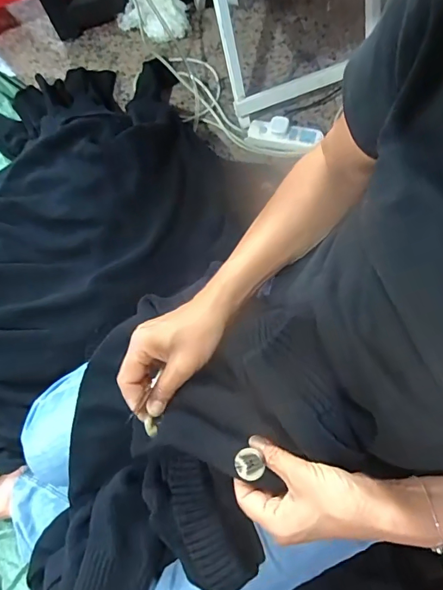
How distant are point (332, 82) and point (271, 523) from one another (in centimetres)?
89.6

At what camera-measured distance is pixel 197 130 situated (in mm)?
936

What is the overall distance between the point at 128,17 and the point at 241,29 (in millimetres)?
274

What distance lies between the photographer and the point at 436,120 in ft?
0.785

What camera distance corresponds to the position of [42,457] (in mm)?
500

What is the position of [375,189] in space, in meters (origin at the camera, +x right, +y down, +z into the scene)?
(0.109, -0.075, 0.294)

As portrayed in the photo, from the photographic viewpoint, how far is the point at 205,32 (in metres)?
1.022

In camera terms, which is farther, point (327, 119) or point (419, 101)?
point (327, 119)

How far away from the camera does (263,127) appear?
91.4 centimetres

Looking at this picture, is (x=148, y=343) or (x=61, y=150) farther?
(x=61, y=150)

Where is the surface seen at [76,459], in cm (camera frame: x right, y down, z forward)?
(-16.7, 19.0, 47.7)

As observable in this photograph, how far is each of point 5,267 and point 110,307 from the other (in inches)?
7.85

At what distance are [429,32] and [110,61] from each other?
0.990 meters

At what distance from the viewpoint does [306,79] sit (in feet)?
2.917

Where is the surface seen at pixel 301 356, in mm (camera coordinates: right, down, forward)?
(70, 54, 365)

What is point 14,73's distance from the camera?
1045 mm

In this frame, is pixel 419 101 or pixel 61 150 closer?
pixel 419 101

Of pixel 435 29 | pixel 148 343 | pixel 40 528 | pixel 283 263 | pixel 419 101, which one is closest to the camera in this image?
pixel 435 29

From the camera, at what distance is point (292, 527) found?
1.086 ft

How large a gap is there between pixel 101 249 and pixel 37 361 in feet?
0.757

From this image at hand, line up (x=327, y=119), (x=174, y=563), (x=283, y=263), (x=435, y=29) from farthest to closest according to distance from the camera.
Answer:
(x=327, y=119) > (x=174, y=563) > (x=283, y=263) > (x=435, y=29)

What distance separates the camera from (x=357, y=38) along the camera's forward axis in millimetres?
997

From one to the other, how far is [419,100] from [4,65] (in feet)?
3.759
